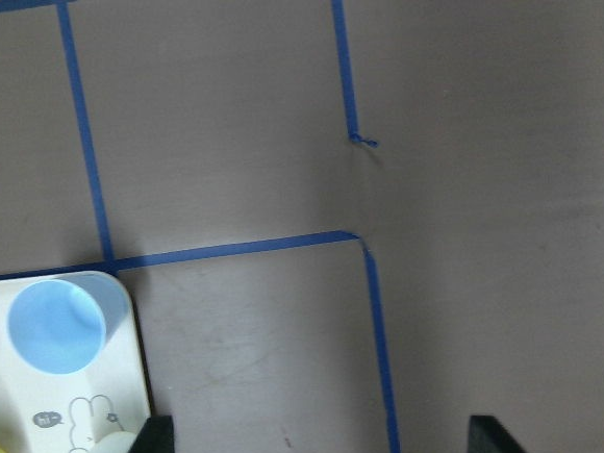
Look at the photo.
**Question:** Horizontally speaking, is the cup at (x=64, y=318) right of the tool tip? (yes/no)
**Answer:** No

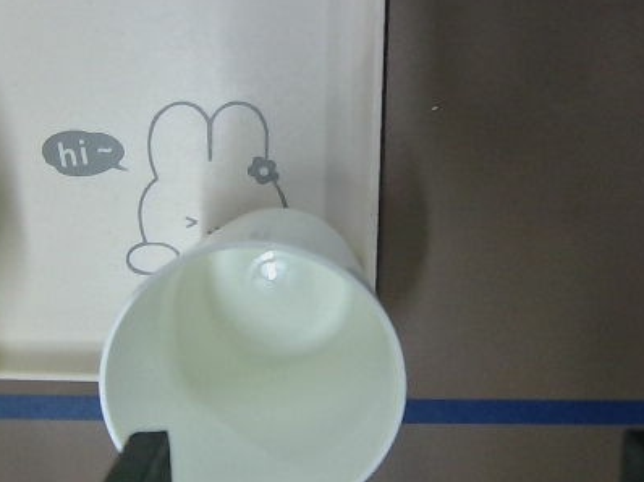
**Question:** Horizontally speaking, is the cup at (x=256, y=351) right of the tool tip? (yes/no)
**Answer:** No

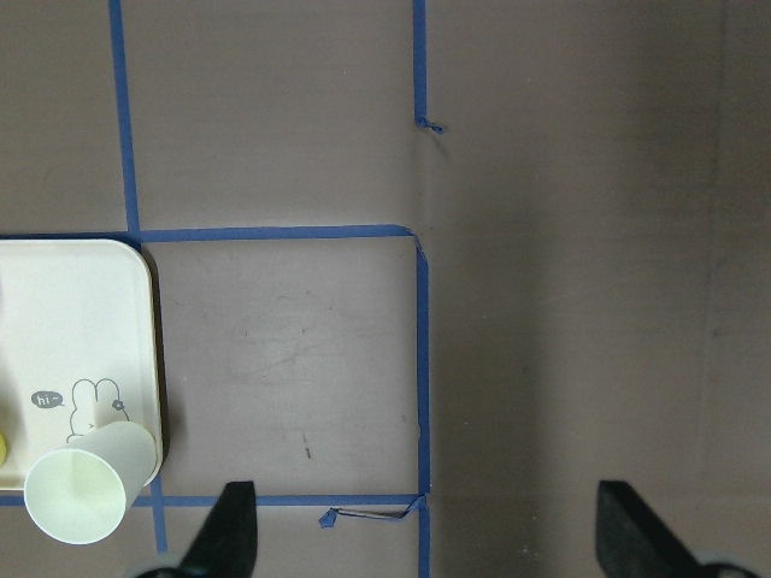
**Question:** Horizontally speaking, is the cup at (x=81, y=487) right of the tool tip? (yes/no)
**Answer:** No

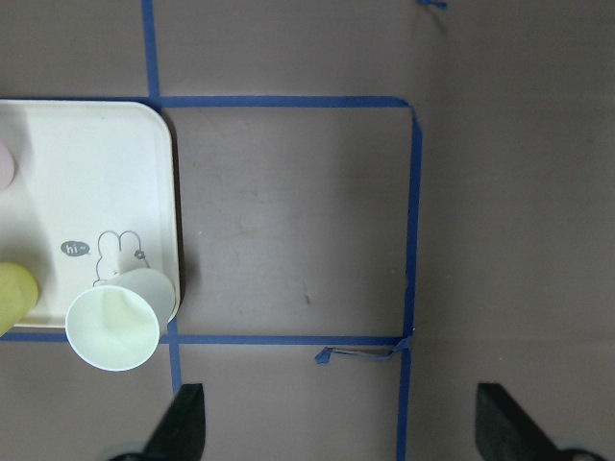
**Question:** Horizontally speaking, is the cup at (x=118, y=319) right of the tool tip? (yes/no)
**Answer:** No

